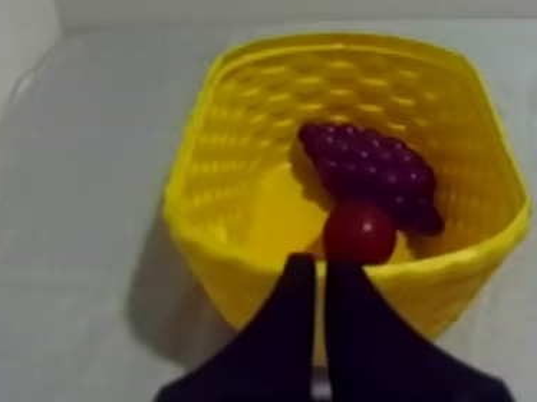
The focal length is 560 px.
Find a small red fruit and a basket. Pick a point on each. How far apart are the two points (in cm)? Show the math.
Small red fruit: pixel (359, 237), depth ≈ 34.9 cm
Basket: pixel (382, 82), depth ≈ 43.3 cm
Difference in the image plane ≈ 11.0 cm
Depth difference = 43.3 - 34.9 = 8.4 cm
Total distance = √(difference in the image plane² + depth difference²) = √(11.0² + 8.4²) = 13.8 cm
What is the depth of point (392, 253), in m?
0.378
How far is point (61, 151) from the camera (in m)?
0.506
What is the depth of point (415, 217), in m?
0.385
